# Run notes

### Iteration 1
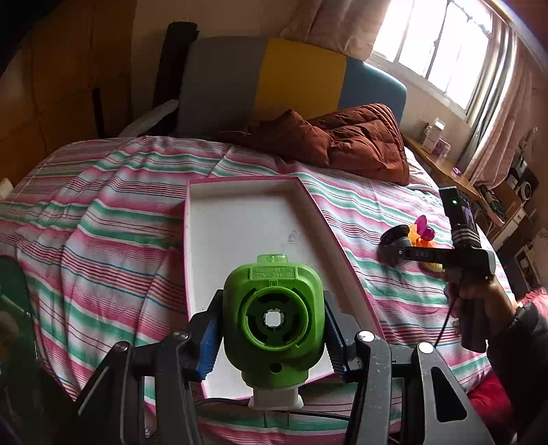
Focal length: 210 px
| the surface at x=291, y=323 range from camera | 8.5cm. |

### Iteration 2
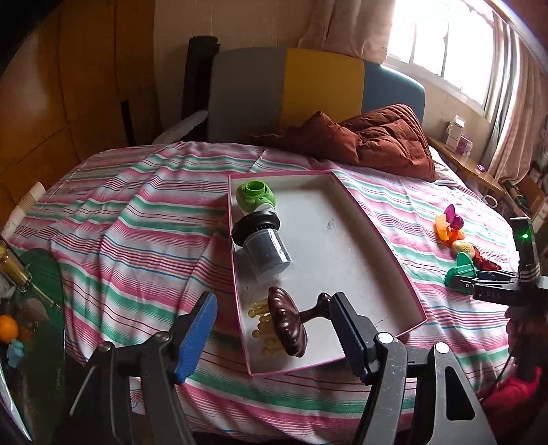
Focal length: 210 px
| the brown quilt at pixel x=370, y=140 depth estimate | 45.5cm. |
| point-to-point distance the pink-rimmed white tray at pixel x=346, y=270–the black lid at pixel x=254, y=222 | 12.5cm. |

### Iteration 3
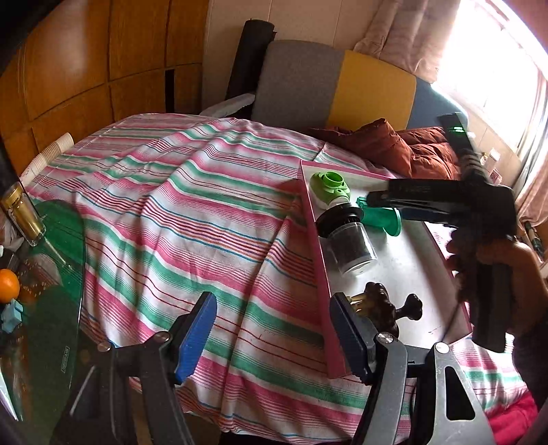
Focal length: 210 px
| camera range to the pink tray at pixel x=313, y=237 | 22.0cm. |
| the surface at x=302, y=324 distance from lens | 17.6cm. |
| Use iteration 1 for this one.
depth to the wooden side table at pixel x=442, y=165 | 89.4cm. |
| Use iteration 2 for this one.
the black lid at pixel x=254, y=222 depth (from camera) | 22.5cm. |

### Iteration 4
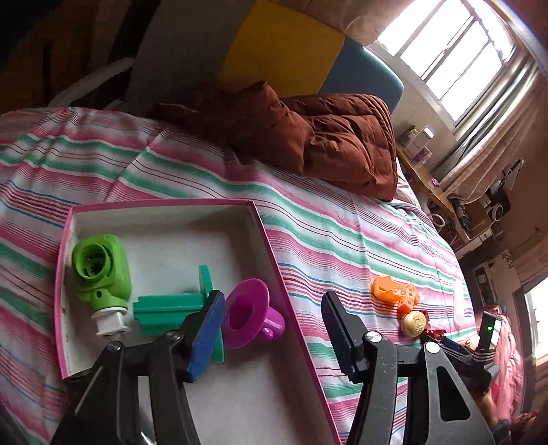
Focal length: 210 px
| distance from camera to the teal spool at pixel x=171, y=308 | 12.2cm. |
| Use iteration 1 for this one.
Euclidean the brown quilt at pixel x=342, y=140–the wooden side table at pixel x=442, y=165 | 94.3cm. |

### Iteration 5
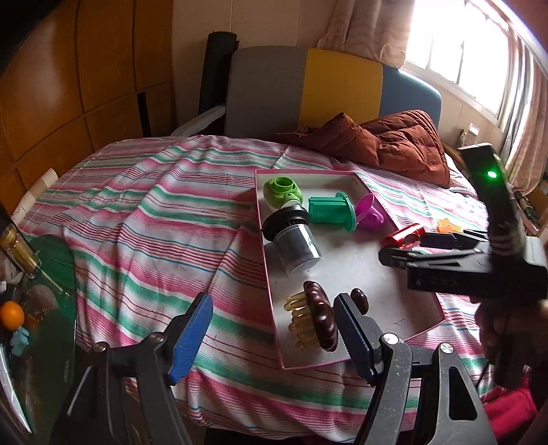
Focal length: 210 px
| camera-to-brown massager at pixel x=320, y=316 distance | 14.2cm. |
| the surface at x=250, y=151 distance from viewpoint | 45.4cm. |
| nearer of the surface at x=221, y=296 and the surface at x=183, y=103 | The surface at x=221, y=296. |

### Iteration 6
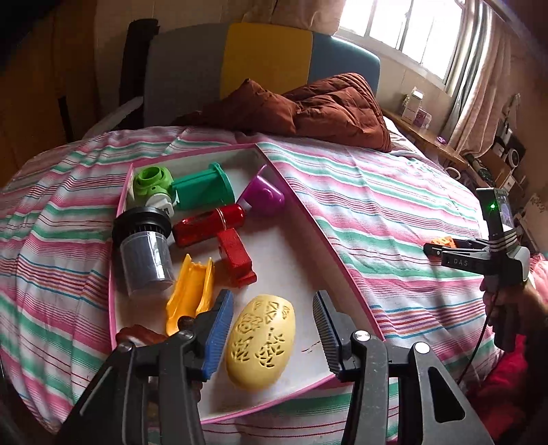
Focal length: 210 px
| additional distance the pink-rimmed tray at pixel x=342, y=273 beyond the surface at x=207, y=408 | 6.1cm. |
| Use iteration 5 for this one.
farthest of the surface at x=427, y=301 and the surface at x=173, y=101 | The surface at x=173, y=101. |
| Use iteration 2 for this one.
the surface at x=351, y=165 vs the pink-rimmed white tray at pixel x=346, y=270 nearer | The pink-rimmed white tray at pixel x=346, y=270. |
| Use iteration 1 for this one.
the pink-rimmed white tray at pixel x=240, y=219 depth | 30.5cm. |
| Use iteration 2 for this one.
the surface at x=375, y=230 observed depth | 26.2cm. |
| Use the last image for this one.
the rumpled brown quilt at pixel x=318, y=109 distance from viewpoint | 39.9cm. |
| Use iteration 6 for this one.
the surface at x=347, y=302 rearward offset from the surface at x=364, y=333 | 9.2cm. |
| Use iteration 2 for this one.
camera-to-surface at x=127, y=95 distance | 75.5cm. |
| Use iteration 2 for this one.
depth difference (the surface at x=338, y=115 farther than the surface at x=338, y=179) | 49.2cm. |
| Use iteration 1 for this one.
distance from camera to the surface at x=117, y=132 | 89.2cm. |
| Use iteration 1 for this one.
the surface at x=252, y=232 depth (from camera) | 29.2cm. |
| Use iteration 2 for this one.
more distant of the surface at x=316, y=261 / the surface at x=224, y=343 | The surface at x=316, y=261. |
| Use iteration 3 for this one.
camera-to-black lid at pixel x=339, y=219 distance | 20.6cm. |
